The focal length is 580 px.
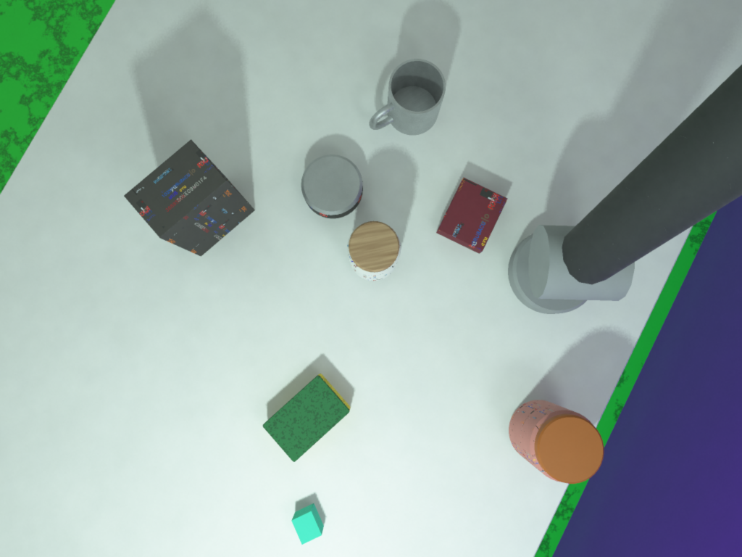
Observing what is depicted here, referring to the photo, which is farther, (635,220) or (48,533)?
(48,533)

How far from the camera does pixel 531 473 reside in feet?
2.614

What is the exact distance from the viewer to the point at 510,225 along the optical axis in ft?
2.718

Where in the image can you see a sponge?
(306, 417)

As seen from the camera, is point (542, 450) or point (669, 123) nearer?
point (542, 450)

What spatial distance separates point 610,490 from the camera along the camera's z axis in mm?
1407

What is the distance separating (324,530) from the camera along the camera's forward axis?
79.0 cm

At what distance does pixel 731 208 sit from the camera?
5.030 ft

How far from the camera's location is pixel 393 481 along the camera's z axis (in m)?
0.796

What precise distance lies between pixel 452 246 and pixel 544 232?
0.549 ft

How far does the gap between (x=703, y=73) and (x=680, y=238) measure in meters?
0.247

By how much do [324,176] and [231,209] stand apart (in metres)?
0.134

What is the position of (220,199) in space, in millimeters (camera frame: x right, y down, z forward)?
(-181, -95, 701)

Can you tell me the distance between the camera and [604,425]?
5.088 feet

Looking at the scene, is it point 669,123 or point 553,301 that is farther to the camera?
point 669,123

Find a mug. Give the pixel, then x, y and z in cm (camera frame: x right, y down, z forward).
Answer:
(414, 95), at (6.3, -26.5, 84.2)

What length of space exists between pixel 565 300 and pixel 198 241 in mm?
495

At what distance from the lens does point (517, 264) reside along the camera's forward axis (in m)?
0.788

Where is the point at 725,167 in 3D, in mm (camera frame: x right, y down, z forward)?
(234, -73, 384)
